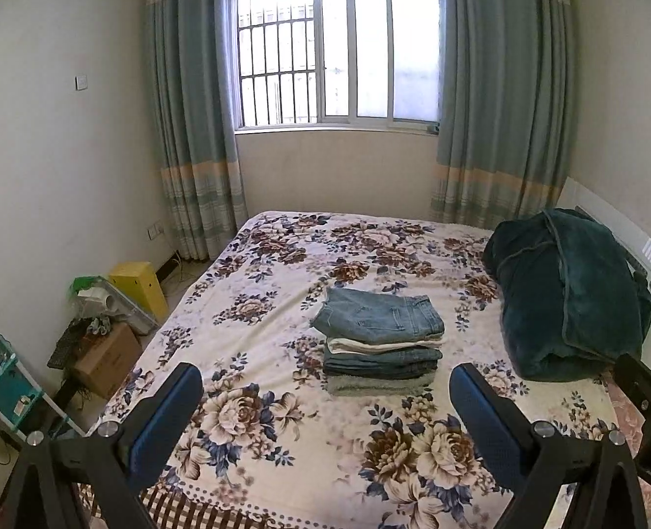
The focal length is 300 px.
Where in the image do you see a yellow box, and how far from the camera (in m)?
[140, 287], 1.571 m

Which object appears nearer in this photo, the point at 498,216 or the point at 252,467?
the point at 252,467

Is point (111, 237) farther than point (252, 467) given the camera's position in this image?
Yes

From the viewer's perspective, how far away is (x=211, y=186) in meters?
1.952

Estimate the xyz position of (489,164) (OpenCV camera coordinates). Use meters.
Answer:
(0.989, -0.612, 1.569)

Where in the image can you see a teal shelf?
(3,380)

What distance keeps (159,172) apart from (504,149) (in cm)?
239.0

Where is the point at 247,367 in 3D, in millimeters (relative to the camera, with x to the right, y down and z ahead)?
(-243, 318, 879)

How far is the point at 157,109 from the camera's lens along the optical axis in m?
1.674

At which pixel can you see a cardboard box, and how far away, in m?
(106,361), 1.216 m

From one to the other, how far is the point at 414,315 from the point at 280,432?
472 millimetres

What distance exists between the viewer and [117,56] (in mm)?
1241

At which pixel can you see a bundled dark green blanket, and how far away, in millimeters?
[568, 297], 723 millimeters

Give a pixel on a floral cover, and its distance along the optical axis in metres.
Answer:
[302, 464], 0.617 metres

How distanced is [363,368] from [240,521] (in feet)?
1.672

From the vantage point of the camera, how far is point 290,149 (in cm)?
183.0

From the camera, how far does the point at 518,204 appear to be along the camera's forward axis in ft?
5.366

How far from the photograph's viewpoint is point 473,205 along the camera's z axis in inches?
69.09

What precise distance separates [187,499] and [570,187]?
2287 mm

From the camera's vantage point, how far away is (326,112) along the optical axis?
1.886 metres

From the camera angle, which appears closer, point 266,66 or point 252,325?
point 252,325

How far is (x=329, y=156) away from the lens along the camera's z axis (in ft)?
5.942
